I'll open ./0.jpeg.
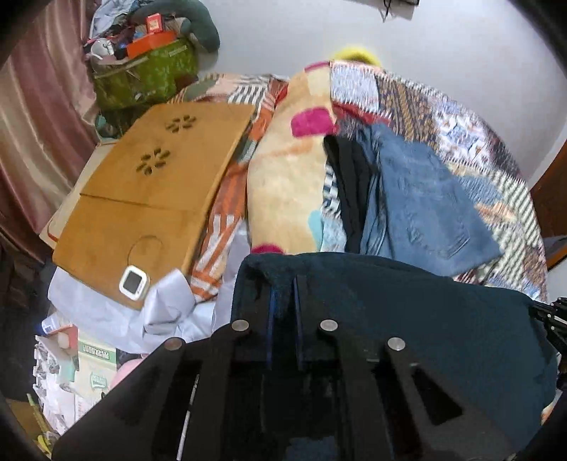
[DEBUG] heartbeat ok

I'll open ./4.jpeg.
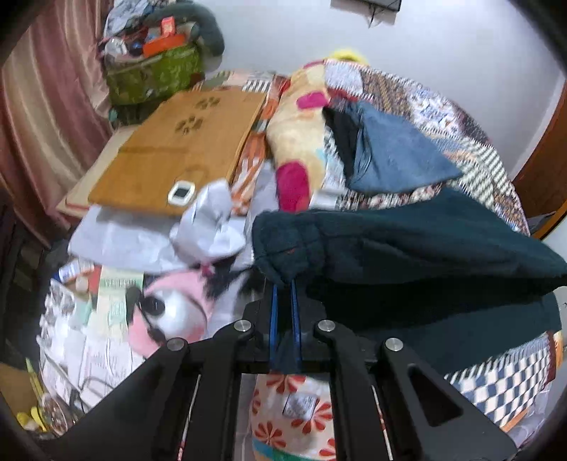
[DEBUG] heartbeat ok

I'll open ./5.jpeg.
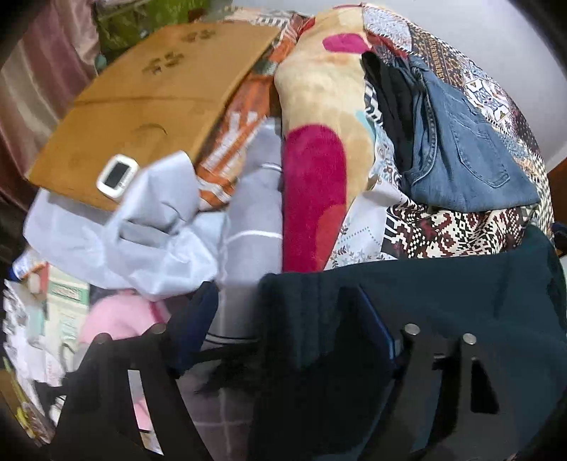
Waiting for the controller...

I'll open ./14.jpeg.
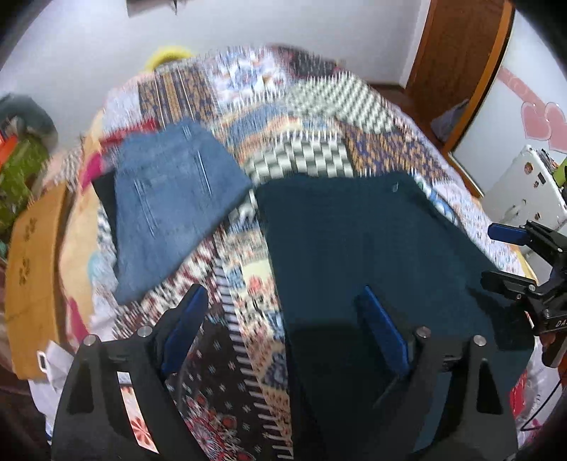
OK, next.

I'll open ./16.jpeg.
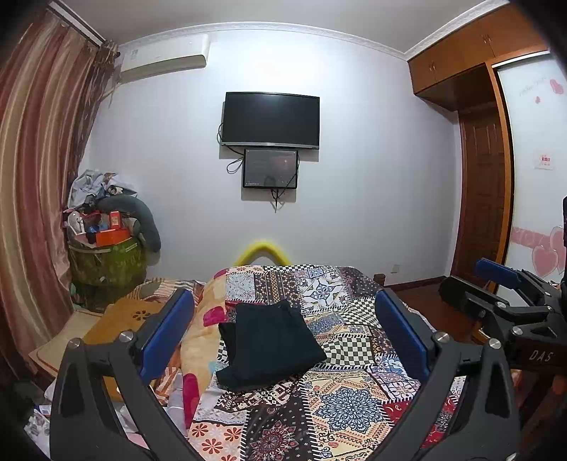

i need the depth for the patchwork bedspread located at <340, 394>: 34.0 centimeters
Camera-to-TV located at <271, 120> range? 149.2 centimeters
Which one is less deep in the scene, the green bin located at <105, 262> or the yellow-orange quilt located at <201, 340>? The yellow-orange quilt
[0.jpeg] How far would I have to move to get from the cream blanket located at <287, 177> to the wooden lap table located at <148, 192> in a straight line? 24.9 centimeters
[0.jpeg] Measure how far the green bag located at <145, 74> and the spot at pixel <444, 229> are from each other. 134.0 centimeters
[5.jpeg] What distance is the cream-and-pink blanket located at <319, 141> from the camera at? 17.7 centimeters
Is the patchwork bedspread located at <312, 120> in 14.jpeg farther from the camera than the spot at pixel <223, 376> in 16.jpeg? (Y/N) N
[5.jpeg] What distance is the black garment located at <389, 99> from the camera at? 25.1 centimeters
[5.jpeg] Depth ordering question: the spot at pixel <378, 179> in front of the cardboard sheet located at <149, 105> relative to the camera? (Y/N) Y
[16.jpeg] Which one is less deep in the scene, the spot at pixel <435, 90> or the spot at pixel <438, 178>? The spot at pixel <435, 90>
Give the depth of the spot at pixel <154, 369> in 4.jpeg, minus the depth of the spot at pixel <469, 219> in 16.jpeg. -166.8 centimeters
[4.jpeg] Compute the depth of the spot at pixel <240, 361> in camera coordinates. 6.4 centimeters
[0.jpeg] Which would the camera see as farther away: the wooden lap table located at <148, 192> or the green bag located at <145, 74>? The green bag
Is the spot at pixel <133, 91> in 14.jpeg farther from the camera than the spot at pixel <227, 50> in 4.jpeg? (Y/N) N
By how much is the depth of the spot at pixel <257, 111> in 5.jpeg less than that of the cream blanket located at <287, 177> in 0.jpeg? 6.0 centimeters
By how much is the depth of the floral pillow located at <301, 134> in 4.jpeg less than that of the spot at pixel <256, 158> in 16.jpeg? 109.4 centimeters
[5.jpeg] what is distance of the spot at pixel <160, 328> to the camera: 7.1 centimeters
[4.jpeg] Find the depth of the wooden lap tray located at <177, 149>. 42.1 centimeters
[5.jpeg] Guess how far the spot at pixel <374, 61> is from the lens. 26.0 centimeters
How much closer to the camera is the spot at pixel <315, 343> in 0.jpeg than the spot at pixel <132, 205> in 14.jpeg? 20.2 centimeters
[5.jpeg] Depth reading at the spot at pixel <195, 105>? 22.0 centimeters
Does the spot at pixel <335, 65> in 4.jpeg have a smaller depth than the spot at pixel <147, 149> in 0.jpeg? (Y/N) N
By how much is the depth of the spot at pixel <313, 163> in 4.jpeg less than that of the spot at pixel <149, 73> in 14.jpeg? 6.4 centimeters
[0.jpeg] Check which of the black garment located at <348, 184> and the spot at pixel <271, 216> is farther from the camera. The black garment located at <348, 184>
